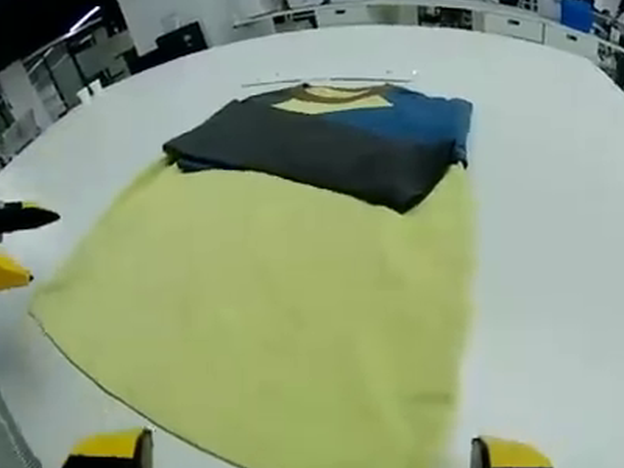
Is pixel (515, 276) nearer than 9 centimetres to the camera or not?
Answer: No
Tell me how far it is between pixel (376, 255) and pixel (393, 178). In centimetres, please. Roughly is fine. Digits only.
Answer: 8
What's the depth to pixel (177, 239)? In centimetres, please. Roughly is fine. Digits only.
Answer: 25
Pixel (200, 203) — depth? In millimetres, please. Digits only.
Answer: 284
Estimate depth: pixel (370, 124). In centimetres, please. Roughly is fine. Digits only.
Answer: 33
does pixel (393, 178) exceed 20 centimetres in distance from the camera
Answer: Yes
